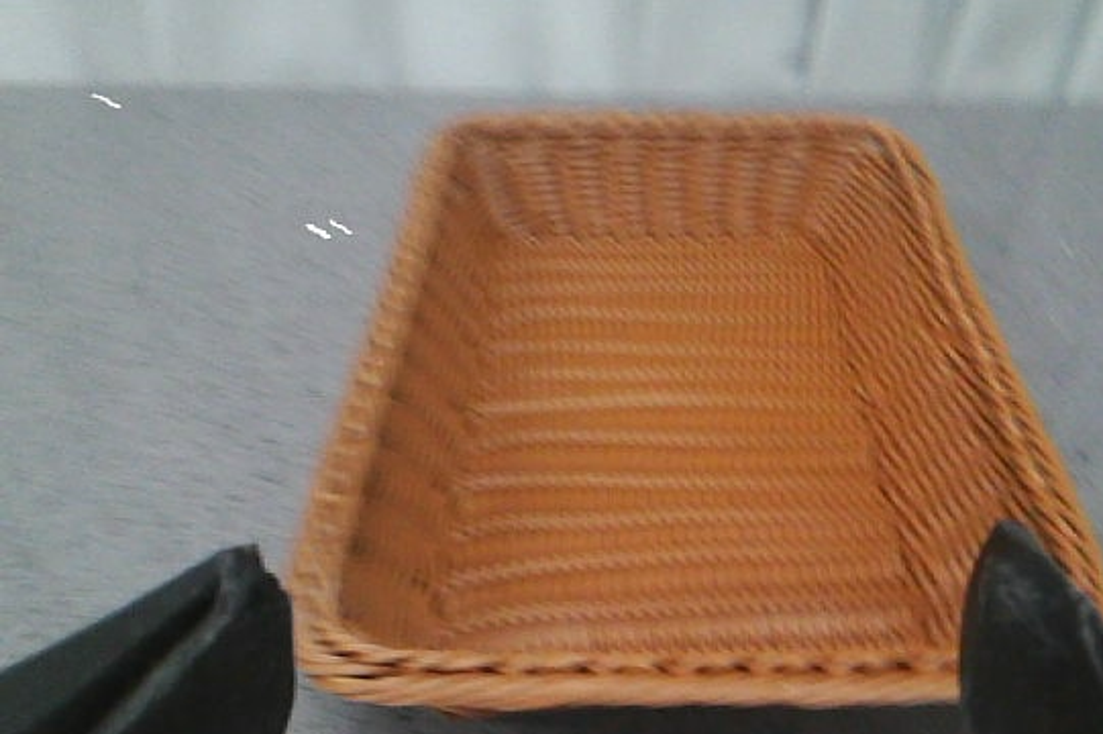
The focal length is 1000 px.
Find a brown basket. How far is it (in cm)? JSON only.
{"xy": [690, 433], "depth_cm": 41.6}
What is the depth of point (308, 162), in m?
0.595
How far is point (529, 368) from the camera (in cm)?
44.5
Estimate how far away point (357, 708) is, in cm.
32.8
